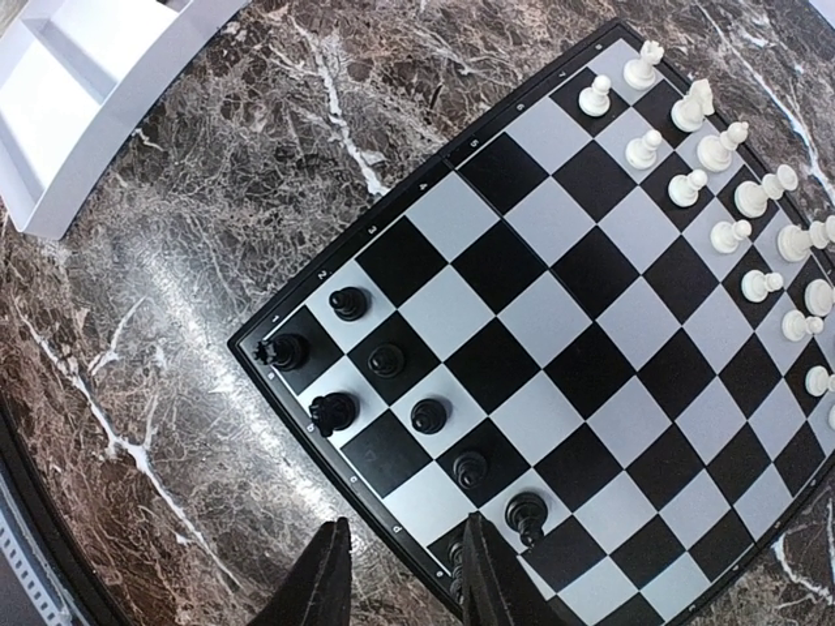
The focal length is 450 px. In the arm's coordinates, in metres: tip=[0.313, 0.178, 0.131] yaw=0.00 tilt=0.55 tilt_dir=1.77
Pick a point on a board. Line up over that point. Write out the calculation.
Board: at (590, 344)
Going straight down, the gripper lands at: (434, 449)
Offset right in the picture ≈ 0.070 m
Offset up in the picture ≈ 0.047 m
Picture right, in the arm's axes = (cos(yaw), sin(yaw)) = (cos(0.00), sin(0.00)) = (1.000, 0.000)
Picture up, in the arm's axes = (-sin(yaw), cos(yaw)) = (0.000, 1.000)
Move = offset right · picture right + offset up · picture up = 0.070 · (1.000, 0.000) + 0.047 · (0.000, 1.000) = (0.070, 0.047) m
Target = tip + move = (0.313, 0.178) + (0.070, 0.047) = (0.383, 0.225) m
Length of the move = √(0.070² + 0.047²) = 0.084 m
Lined up before moving (within 0.02 m)? 0.084 ≥ 0.02, so no
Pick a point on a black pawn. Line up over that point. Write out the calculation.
Black pawn: at (526, 514)
Going straight down, the gripper lands at: (434, 449)
Offset right in the picture ≈ 0.041 m
Offset up in the picture ≈ -0.028 m
Picture right, in the arm's axes = (cos(yaw), sin(yaw)) = (cos(0.00), sin(0.00)) = (1.000, 0.000)
Picture up, in the arm's axes = (-sin(yaw), cos(yaw)) = (0.000, 1.000)
Move = offset right · picture right + offset up · picture up = 0.041 · (1.000, 0.000) + (-0.028) · (0.000, 1.000) = (0.041, -0.028) m
Target = tip + move = (0.313, 0.178) + (0.041, -0.028) = (0.354, 0.150) m
Length of the move = √(0.041² + (-0.028)²) = 0.050 m
Lined up before moving (within 0.02 m)? 0.050 ≥ 0.02, so no
